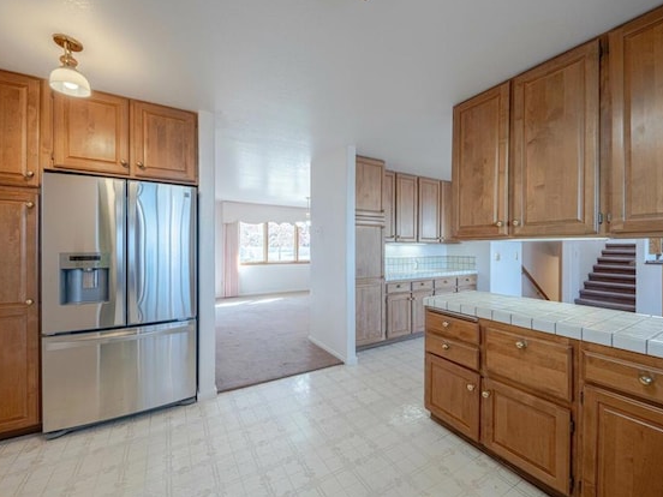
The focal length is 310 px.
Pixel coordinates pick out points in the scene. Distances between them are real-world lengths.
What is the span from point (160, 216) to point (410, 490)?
236cm

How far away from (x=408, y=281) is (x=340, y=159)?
1.85 m

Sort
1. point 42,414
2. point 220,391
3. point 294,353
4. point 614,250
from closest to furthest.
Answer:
point 42,414 → point 220,391 → point 294,353 → point 614,250

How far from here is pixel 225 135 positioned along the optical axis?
119 inches

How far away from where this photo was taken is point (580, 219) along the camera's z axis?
163cm

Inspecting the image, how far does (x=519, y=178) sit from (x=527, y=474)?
1694 mm

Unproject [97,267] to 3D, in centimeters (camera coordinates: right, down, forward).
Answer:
(-160, 13, 212)

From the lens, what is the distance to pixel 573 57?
1.65 m

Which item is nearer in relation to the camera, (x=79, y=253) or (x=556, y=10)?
(x=556, y=10)

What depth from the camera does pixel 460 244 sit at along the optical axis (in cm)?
508

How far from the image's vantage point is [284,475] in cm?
173

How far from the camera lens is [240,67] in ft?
6.20

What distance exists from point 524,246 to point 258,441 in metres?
5.60

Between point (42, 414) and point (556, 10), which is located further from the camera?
point (42, 414)

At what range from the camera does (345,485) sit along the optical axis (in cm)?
166

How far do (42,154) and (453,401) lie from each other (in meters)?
3.18

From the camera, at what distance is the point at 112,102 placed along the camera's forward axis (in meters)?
2.22

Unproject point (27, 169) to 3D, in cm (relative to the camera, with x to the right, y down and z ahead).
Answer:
(-197, -51, 201)

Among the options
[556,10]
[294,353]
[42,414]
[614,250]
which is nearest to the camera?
[556,10]

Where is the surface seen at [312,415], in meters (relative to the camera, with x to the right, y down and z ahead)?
(-0.14, 1.27, 2.33)

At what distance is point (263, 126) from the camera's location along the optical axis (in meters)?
2.80

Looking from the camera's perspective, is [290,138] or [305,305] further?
[305,305]

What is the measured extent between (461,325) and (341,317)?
1.64m
